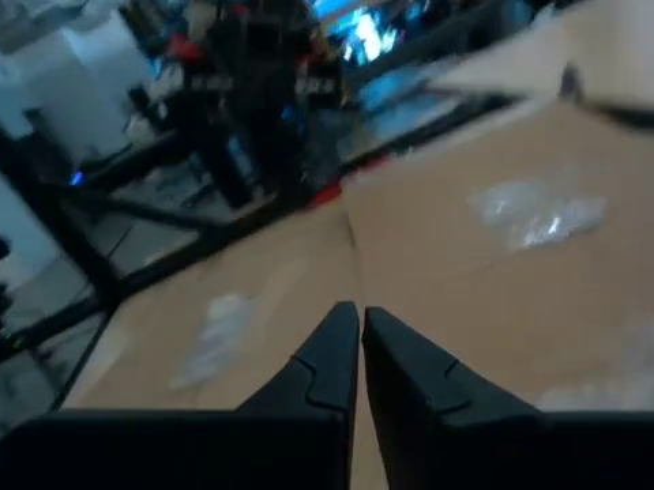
i need the depth for the surface at [156, 306]
65.1 cm
Say how far the surface at [601, 291] is from the surface at [555, 342].
5.2 cm
Any idea how far the surface at [552, 123] is from the surface at [165, 332]?
55.5 cm
Under 60 cm from the camera, the surface at [34, 347]? Answer yes or no.
no
